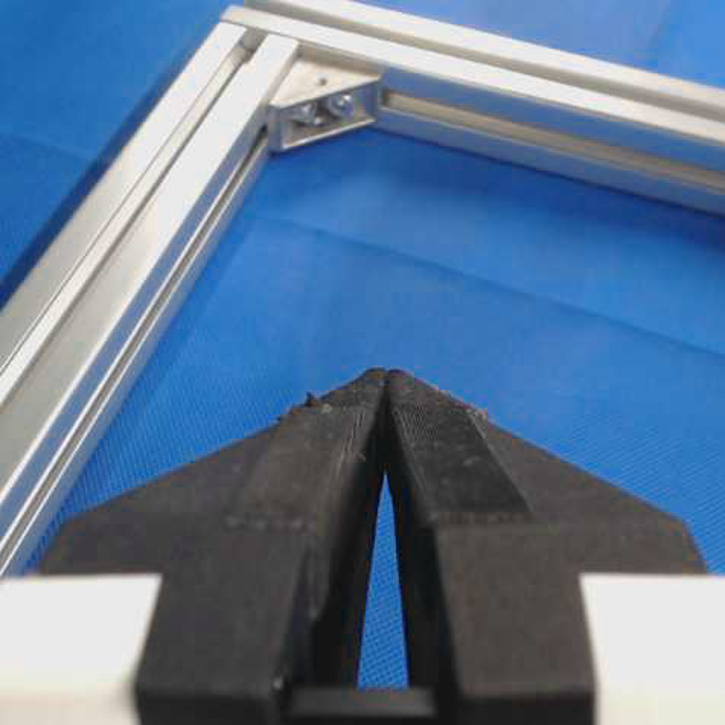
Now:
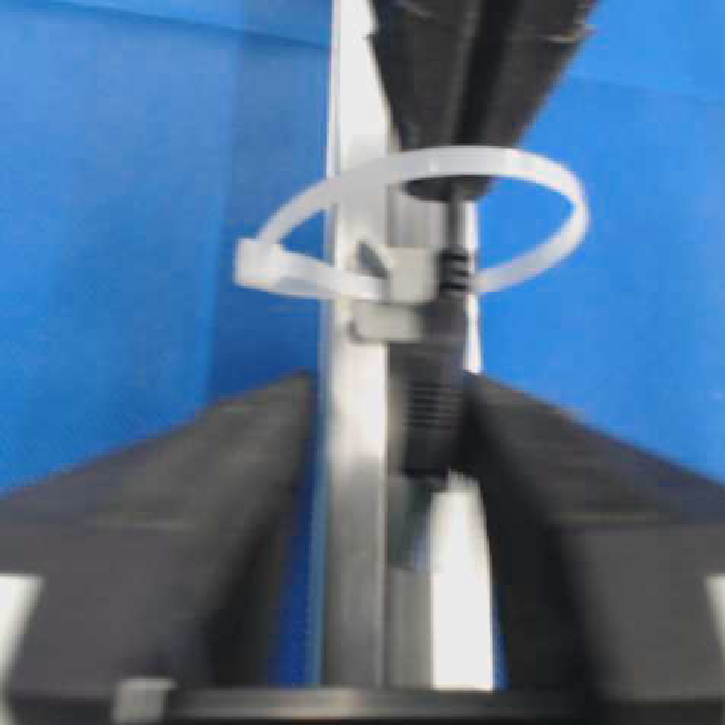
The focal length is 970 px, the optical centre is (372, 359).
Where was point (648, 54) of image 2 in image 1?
out of view
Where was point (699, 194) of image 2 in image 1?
out of view
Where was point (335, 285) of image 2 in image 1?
out of view
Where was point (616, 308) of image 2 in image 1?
out of view
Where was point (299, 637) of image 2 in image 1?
out of view
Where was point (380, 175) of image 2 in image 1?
out of view
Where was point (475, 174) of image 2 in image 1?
out of view
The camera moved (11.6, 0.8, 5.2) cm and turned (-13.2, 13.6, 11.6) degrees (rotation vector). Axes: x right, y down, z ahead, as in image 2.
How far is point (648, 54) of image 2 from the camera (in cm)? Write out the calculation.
Same point in image 1: out of view, so can't triangulate
Depth ≈ 27.1 cm
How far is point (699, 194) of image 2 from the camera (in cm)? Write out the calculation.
Same point in image 1: out of view, so can't triangulate
Depth ≈ 25.2 cm
